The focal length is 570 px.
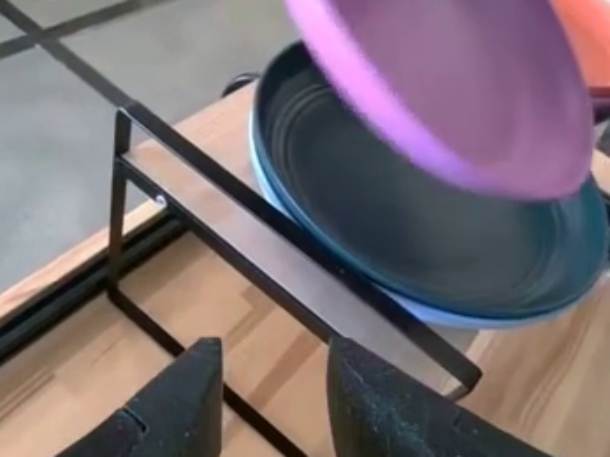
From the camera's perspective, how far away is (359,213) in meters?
0.288

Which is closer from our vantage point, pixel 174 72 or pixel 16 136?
pixel 16 136

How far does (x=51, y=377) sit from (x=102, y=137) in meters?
1.502

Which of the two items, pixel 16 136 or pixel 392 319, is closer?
pixel 392 319

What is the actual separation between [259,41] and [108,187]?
1110mm

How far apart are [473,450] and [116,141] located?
26.2cm

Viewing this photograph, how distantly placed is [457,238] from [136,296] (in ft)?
0.767

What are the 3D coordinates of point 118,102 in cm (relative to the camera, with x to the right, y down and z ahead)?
(-62.2, -41.9, 186.0)

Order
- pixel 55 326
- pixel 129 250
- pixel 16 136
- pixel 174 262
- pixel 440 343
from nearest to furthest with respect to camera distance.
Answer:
pixel 440 343 < pixel 55 326 < pixel 129 250 < pixel 174 262 < pixel 16 136

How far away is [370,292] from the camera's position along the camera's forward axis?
0.243m

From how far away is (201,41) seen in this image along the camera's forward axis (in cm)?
227.1

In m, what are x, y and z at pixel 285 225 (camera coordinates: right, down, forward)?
(-0.009, -0.001, 0.251)

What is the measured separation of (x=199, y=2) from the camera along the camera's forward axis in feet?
8.160

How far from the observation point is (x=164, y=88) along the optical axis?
1988 millimetres

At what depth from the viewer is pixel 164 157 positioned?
30.1 centimetres

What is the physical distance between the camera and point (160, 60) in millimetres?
2098

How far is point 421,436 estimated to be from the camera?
0.226 feet

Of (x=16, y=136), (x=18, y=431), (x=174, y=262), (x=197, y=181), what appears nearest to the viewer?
(x=197, y=181)

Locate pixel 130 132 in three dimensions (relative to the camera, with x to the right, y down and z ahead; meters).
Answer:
(-0.096, -0.053, 0.306)

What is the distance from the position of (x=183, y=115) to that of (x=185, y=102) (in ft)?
0.241

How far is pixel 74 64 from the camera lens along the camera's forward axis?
1.926m

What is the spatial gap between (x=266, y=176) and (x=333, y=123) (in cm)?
7.6

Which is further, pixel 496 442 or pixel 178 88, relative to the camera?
pixel 178 88
